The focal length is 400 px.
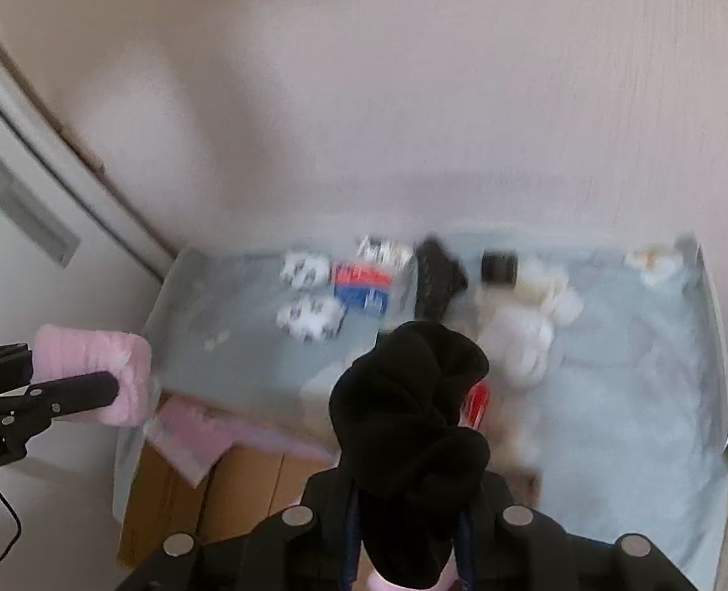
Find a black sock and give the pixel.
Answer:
(413,448)

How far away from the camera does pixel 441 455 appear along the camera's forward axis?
8.4cm

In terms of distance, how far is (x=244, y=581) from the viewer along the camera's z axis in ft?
0.17

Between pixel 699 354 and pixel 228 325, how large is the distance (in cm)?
48.7

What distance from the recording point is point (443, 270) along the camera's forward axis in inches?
14.70

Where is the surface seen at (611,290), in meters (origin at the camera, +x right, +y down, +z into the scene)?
(0.228, -0.009, 0.315)

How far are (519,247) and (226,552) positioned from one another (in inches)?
14.56

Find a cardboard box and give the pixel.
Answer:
(250,480)

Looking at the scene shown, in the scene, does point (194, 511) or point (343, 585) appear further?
point (194, 511)

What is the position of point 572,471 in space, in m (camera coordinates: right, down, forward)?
(0.158, 0.133, 0.248)

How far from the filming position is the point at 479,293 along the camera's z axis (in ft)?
1.17

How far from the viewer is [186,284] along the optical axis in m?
0.50

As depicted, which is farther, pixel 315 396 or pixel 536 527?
pixel 315 396

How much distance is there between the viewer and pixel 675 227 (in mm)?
284

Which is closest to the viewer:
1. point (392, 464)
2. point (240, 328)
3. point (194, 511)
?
point (392, 464)

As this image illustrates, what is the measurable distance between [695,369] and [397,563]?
321 mm

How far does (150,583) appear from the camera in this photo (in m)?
0.05

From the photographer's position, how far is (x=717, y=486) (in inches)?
7.44

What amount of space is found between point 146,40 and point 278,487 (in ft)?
1.37
